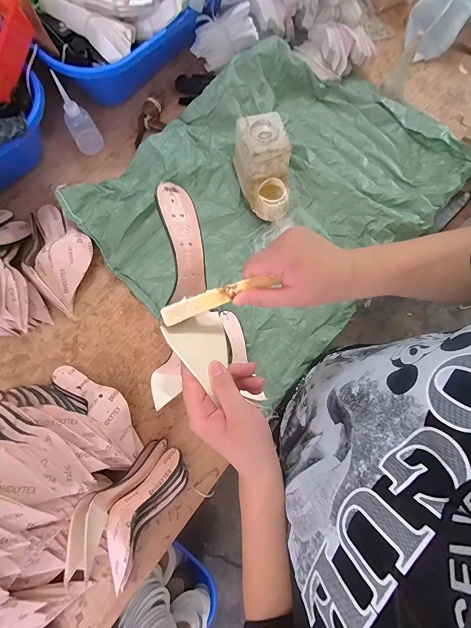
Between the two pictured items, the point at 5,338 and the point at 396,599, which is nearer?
the point at 396,599

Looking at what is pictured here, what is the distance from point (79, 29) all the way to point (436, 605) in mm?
971

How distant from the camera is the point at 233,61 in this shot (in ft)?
2.374

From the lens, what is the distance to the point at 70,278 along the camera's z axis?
25.86 inches

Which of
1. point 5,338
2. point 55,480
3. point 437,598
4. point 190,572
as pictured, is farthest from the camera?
point 190,572

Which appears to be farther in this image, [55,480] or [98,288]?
[98,288]

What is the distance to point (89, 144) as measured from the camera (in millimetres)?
744

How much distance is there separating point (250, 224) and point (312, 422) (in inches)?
20.33

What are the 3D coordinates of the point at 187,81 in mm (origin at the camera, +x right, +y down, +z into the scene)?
(-128, -614, 800)

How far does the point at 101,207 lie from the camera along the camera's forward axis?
0.696m

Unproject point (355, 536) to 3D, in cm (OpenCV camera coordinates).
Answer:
(8.5, 15.6, 21.2)

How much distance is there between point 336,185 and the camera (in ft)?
2.393

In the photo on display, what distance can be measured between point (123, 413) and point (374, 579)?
19.96 inches

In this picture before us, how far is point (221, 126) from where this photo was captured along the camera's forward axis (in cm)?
78.0

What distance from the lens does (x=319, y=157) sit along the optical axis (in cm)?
78.6

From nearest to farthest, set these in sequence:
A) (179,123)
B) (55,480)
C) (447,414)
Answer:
(447,414) < (55,480) < (179,123)

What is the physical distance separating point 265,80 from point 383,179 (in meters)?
0.389

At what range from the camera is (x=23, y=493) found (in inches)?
16.82

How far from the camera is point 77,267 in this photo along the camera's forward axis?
0.658 m

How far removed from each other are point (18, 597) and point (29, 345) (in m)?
0.436

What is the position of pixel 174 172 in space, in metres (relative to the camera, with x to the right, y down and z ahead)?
(-0.142, -0.331, 0.709)

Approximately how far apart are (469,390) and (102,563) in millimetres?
688

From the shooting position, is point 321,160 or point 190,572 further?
point 190,572
